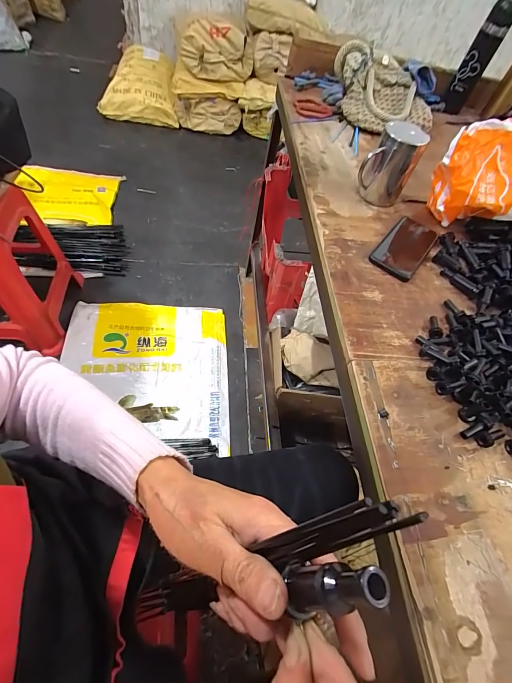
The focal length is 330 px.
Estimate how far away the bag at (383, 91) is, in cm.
80.4
